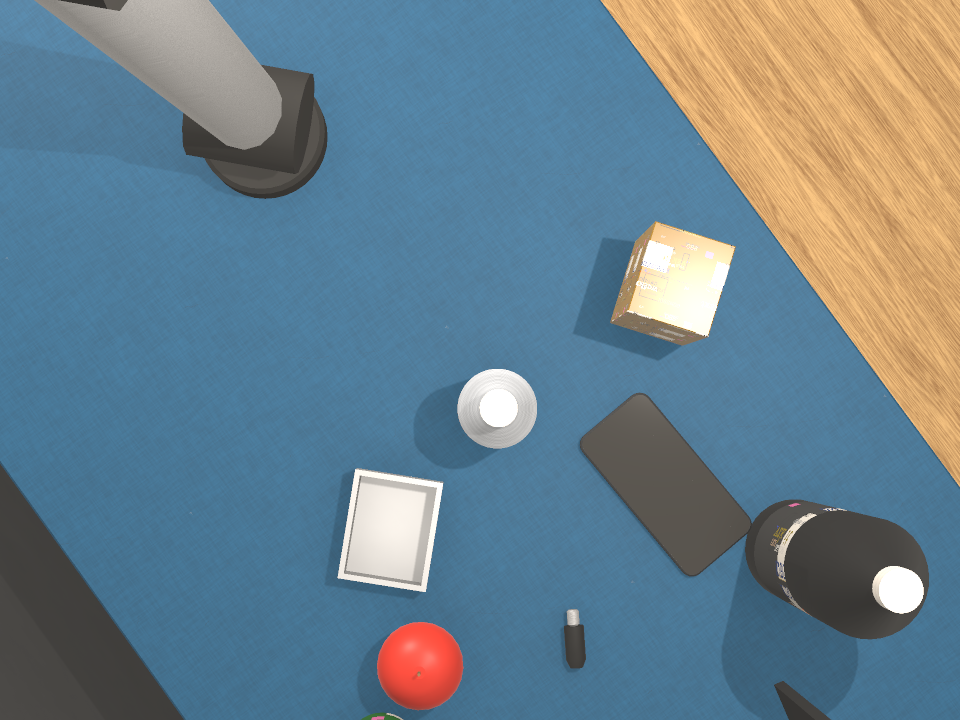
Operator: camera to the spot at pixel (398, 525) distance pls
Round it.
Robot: around 1.3 m
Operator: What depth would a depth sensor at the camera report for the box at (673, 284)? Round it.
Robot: around 1.2 m
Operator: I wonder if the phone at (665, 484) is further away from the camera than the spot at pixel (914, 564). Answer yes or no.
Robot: yes
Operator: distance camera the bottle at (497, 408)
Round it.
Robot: around 1.1 m
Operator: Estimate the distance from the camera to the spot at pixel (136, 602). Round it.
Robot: around 1.3 m
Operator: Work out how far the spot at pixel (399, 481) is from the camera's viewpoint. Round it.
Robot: around 1.3 m
